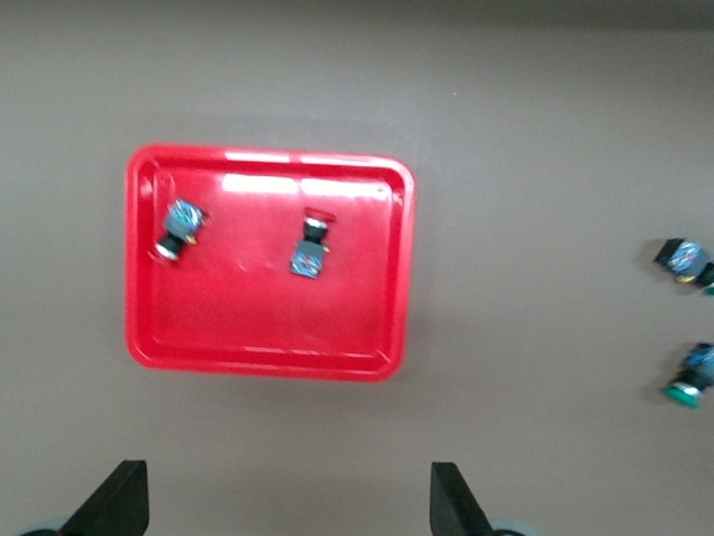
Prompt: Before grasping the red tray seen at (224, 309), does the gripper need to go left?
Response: Yes.

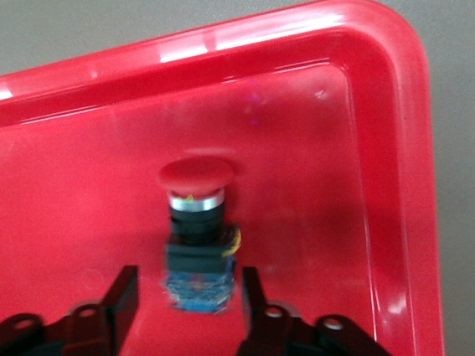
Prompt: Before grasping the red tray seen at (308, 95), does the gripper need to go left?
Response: No.

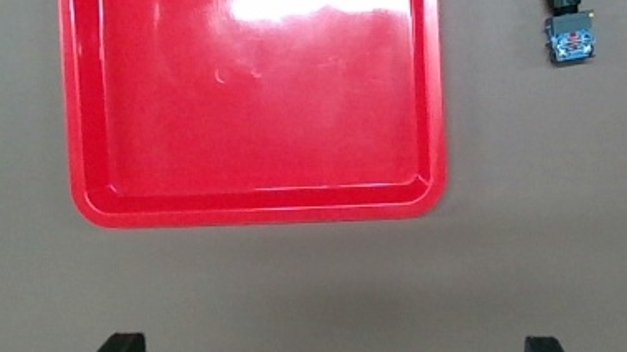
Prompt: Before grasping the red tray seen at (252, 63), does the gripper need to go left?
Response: Yes.

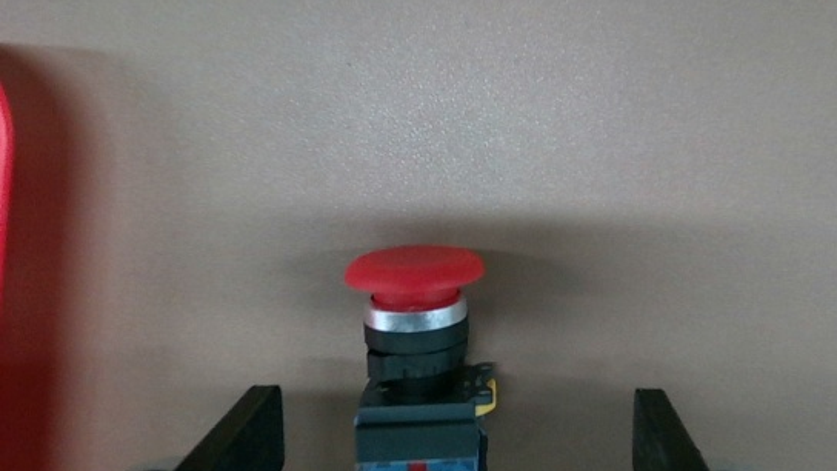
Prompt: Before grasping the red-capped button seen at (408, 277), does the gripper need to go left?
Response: Yes.

